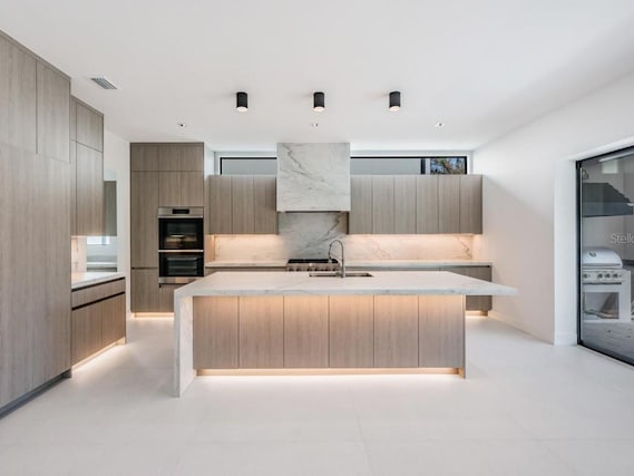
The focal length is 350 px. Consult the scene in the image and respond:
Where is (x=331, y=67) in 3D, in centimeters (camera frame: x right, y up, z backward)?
(12, 147, -303)

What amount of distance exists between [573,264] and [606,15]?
2.80 m

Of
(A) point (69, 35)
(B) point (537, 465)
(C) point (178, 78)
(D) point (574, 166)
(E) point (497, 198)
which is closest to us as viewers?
(B) point (537, 465)

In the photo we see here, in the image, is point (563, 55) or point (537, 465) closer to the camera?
point (537, 465)

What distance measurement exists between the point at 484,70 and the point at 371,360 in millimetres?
2773

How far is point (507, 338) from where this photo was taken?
178 inches

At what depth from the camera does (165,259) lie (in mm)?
5431

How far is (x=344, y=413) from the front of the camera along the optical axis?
8.51 feet

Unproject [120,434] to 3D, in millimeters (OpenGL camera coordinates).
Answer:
(-1304, -1303, -2305)

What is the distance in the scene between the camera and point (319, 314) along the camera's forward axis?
3.17 m

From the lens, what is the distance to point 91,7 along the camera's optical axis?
2.21 metres

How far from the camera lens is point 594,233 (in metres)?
4.02

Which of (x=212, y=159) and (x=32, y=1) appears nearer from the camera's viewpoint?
(x=32, y=1)

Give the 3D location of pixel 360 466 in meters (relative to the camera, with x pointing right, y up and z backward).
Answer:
(0.25, -1.30, -2.00)

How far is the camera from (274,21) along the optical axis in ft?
7.87

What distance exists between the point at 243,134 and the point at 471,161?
3969 mm

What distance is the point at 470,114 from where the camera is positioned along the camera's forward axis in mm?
4291

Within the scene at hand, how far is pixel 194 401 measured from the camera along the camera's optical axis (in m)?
2.75

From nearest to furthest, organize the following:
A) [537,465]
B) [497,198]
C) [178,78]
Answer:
[537,465], [178,78], [497,198]

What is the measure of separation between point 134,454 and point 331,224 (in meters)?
4.48

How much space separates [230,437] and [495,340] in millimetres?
3508

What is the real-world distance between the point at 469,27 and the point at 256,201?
3.94m
